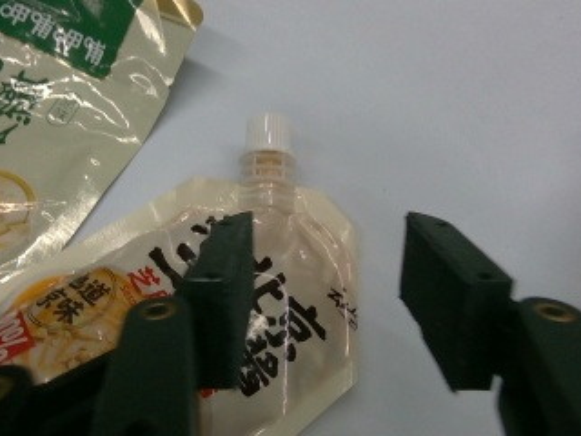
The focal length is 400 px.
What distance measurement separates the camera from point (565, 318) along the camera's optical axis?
2.55 inches

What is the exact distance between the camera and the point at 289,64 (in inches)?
7.81

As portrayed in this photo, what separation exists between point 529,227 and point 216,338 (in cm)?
15.3

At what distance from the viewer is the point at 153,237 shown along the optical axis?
5.75 inches

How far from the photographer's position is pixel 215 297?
7.2 cm

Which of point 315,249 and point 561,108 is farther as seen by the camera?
point 561,108

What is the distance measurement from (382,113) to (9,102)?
6.29 inches

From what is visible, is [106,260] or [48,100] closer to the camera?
[106,260]

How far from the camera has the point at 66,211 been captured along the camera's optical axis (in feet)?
0.478

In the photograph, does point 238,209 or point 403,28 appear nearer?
point 238,209

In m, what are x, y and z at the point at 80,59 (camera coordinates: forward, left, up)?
(0.169, 0.090, 0.068)

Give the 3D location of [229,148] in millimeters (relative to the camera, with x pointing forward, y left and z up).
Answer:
(170, 26, 30)

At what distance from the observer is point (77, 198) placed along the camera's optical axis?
0.149 metres

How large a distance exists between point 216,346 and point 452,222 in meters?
0.126

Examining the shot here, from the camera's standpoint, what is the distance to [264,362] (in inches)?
5.08

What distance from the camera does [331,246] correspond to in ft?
0.504

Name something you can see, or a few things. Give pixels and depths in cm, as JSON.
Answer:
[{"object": "white screw cap", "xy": [267, 131], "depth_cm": 17.2}]

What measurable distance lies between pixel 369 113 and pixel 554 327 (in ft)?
0.473
